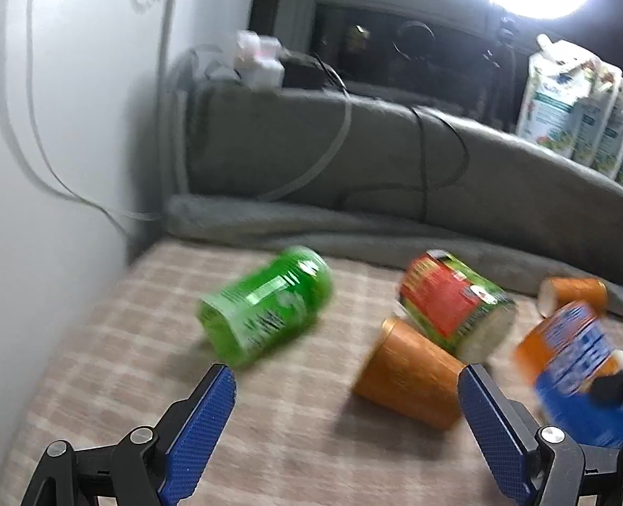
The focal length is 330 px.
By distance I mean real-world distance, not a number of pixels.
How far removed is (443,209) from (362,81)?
864mm

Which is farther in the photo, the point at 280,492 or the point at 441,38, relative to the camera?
the point at 441,38

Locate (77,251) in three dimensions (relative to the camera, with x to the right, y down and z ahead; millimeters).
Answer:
(-275, -7, 315)

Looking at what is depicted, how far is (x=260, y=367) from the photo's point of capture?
10.34 inches

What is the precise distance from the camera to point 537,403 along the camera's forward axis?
240 mm

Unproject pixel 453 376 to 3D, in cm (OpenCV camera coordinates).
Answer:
(9.9, 8.6, 20.5)

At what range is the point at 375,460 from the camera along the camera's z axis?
0.196m

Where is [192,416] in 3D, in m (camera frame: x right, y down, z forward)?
(-0.036, 0.046, 0.083)

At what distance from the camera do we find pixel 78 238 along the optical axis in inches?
12.33

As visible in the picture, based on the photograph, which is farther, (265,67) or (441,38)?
(441,38)

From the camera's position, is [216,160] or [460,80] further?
[460,80]

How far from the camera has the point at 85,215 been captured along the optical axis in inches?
12.65

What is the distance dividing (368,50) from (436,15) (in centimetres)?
27.9

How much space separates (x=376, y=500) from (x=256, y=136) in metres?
0.415

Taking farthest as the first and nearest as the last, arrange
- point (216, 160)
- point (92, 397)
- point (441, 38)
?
1. point (441, 38)
2. point (216, 160)
3. point (92, 397)

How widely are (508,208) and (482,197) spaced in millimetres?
45

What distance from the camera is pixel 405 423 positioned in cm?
22.5

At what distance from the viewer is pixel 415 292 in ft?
0.970

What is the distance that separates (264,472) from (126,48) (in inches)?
18.11

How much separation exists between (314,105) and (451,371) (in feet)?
1.098

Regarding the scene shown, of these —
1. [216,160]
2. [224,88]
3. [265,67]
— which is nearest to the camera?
[265,67]

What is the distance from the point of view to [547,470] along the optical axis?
0.049 m

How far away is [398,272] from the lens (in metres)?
0.413
